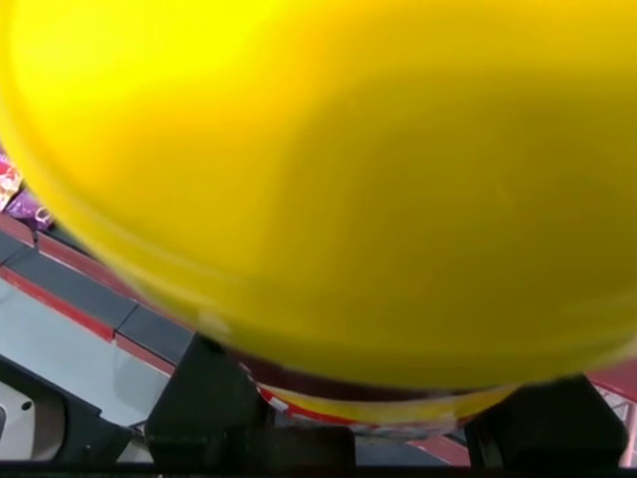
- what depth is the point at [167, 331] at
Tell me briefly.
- Along the camera's viewing axis, the point at [167, 331] is 1.113 metres out.
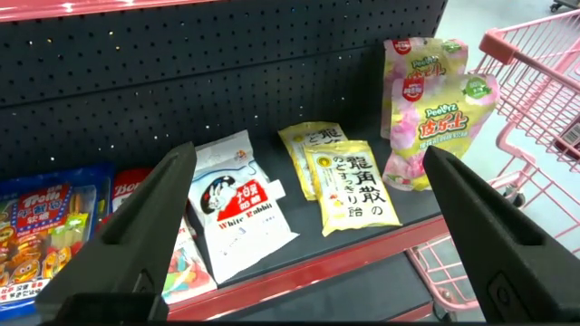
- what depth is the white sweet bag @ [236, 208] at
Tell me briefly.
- Along the camera's viewing axis, the white sweet bag @ [236, 208] is 0.466 metres out.
